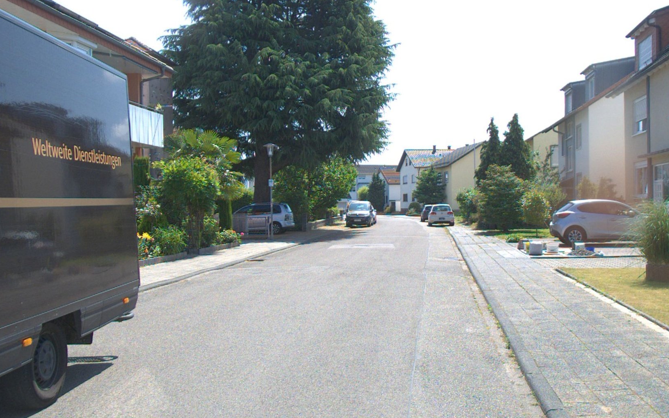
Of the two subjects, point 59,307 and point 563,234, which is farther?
point 563,234

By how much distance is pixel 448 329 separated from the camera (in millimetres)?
8259

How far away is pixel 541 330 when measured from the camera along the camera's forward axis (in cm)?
806

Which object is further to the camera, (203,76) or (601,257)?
(203,76)

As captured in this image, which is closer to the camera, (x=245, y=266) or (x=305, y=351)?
(x=305, y=351)

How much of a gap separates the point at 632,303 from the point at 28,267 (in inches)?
311

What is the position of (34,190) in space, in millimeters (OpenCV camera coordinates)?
(-2162, -131, 4740)

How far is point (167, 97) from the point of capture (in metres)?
35.3

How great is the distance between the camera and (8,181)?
4.38 m

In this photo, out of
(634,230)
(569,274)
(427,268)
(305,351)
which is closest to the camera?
(305,351)

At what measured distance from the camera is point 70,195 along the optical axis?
5306 millimetres

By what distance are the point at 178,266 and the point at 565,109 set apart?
36.2 meters

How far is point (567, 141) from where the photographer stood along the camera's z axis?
42.9 meters

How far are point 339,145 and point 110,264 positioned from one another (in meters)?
28.3

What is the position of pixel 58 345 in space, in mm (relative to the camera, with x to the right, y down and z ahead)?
(-2270, 1075, 5408)

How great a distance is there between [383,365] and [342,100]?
87.7 feet

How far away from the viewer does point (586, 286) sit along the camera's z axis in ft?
37.9

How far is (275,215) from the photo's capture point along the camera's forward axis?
1402 inches

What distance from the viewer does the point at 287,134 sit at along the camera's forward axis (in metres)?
33.5

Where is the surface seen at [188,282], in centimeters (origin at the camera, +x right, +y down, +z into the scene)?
(-317, 151, 1428)

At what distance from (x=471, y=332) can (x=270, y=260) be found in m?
12.4

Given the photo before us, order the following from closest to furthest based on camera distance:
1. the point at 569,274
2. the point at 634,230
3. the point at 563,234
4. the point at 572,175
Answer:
the point at 634,230
the point at 569,274
the point at 563,234
the point at 572,175

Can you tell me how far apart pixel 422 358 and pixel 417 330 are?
1478 millimetres
